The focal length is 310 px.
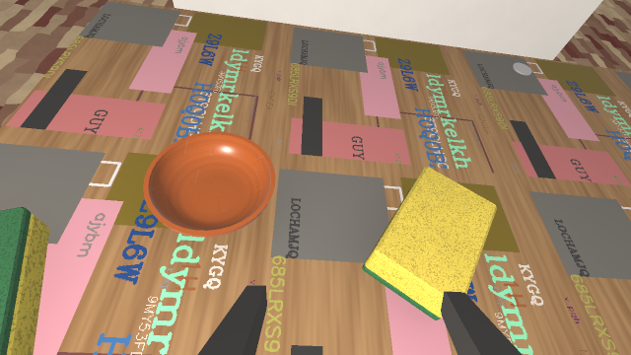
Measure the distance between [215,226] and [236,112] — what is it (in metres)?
0.118

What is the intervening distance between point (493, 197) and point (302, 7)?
49.9 centimetres

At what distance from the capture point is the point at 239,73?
32.0cm

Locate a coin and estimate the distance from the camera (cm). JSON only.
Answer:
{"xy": [522, 69], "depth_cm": 39.7}

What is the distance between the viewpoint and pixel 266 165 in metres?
0.231

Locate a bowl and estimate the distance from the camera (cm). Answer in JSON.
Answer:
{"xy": [209, 183], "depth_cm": 23.4}

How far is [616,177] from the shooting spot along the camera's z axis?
1.003ft

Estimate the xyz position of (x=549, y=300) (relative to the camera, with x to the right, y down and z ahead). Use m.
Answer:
(0.165, 0.087, 0.221)

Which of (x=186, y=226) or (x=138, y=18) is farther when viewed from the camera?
(x=138, y=18)

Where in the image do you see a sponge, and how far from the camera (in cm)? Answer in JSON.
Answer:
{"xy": [432, 242], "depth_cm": 19.9}

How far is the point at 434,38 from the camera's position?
0.638m

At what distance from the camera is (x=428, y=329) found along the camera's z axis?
0.649 ft

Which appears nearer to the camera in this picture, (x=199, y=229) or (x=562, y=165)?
(x=199, y=229)

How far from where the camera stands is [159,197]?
8.33 inches

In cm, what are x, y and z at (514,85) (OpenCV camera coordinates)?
(23.9, -11.1, 37.7)

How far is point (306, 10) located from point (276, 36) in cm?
27.4

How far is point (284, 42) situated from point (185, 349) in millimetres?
317

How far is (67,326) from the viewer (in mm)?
173

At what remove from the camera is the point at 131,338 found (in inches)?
6.84
